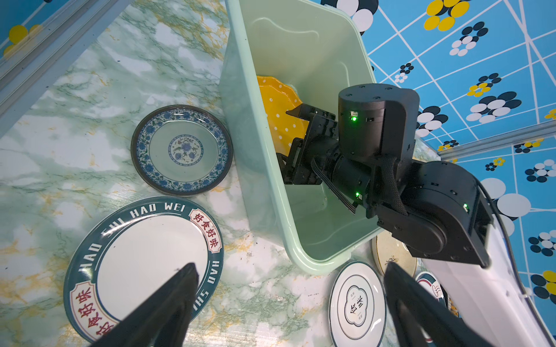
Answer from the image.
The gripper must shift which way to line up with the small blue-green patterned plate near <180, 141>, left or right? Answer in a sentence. To line up with the small blue-green patterned plate near <180, 141>, the gripper must shift left.
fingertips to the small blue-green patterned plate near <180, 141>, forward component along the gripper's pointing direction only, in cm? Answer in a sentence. In the pointing direction, the distance still to close between the jaws and the small blue-green patterned plate near <180, 141> is 26.1 cm.
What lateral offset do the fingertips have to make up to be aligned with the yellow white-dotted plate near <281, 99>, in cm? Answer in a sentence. The left-right offset of the yellow white-dotted plate near <281, 99> with respect to the end effector is 1.4 cm to the left.
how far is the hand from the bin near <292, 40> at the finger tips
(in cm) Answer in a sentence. The bin near <292, 40> lies roughly 38.3 cm from the fingertips.
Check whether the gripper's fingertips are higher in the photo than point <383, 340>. Yes.
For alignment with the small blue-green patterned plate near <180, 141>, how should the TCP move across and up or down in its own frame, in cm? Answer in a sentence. To line the gripper up with the small blue-green patterned plate near <180, 141> in its own frame, it should move 18.9 cm to the left and 3.5 cm down.
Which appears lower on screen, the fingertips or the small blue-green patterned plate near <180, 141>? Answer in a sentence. The fingertips are lower in the shot.
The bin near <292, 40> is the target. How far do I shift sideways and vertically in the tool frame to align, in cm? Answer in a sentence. Aligning the claw with the bin near <292, 40> in the tool frame takes 0.9 cm to the right and 11.6 cm up.
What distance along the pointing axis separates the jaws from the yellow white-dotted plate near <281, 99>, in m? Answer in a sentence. Measured along the approach axis, the fingertips are short of the yellow white-dotted plate near <281, 99> by 0.415 m.
